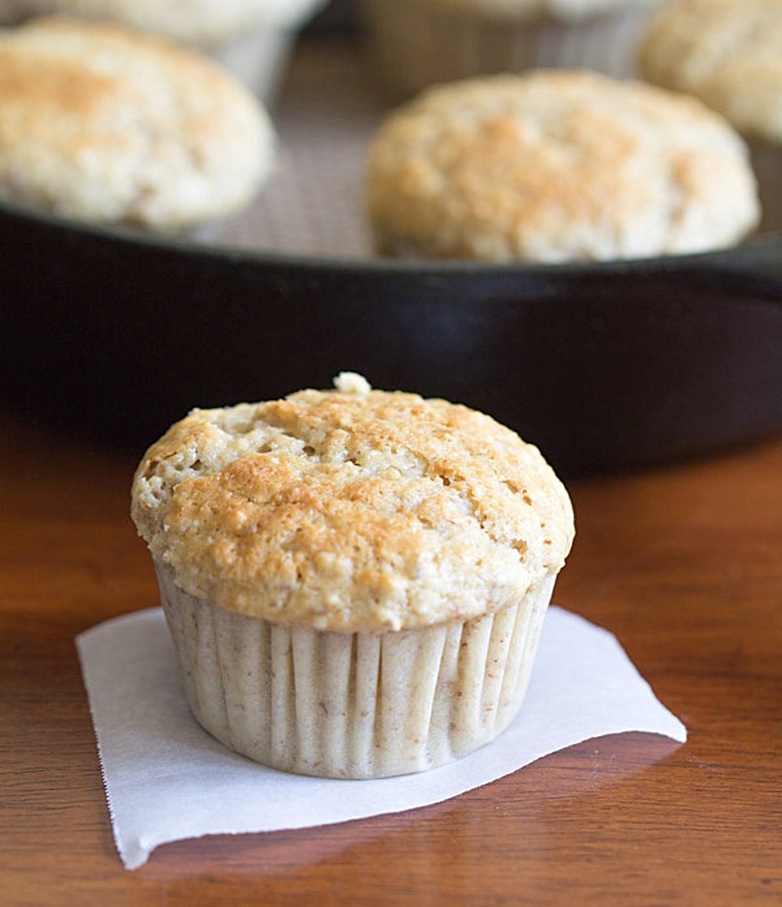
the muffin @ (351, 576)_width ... 6.7 cm.
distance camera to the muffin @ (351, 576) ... 31.8 cm.
